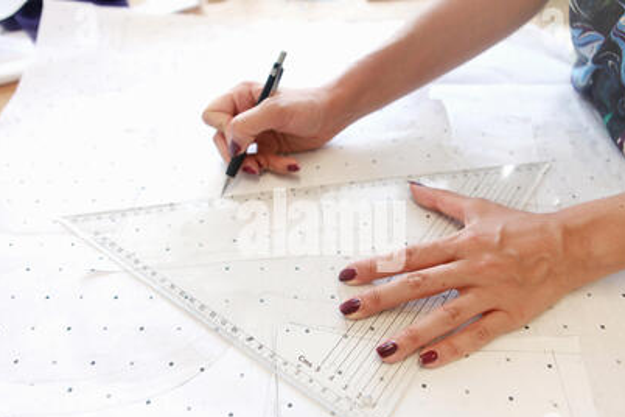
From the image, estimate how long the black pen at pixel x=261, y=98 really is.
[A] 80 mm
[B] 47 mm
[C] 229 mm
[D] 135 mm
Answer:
D
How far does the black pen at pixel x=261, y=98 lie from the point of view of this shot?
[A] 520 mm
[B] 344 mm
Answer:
A
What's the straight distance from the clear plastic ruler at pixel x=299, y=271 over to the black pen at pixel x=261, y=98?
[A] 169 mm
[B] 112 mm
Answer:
A
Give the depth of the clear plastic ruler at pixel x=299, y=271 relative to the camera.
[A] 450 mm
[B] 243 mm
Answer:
A
